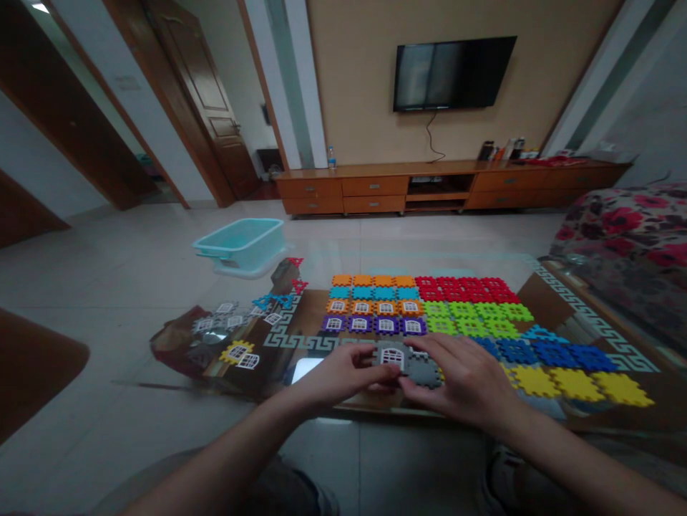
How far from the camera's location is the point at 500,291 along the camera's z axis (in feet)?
1.746

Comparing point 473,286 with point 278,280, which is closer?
point 473,286

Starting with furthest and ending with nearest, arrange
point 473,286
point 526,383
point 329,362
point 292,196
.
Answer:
point 292,196 → point 473,286 → point 526,383 → point 329,362

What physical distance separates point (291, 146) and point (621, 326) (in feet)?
7.434

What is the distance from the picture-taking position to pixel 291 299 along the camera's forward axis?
1.876 ft

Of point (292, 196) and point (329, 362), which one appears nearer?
point (329, 362)

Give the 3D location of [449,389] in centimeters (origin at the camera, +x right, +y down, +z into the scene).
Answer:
(11.2, 18.3, 23.2)

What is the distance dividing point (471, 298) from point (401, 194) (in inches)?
56.81

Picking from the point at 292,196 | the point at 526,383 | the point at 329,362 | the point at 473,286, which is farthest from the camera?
the point at 292,196

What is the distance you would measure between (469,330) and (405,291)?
169 millimetres

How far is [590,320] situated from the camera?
1.477 ft

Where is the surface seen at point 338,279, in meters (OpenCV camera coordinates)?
(-0.012, 0.078, 0.621)

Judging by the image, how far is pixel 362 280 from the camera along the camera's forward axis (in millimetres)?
606

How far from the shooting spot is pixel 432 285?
568 mm

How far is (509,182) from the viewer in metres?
1.648

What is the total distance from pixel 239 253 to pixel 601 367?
802 millimetres

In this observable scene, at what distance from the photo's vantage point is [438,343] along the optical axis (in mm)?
269

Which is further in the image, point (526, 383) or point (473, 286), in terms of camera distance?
point (473, 286)

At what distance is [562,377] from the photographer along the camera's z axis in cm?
34.9

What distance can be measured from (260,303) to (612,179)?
2387mm

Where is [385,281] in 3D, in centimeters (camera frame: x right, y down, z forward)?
(11.3, 8.4, 59.5)

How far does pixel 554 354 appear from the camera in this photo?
1.272ft

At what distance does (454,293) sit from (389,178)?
1.432m
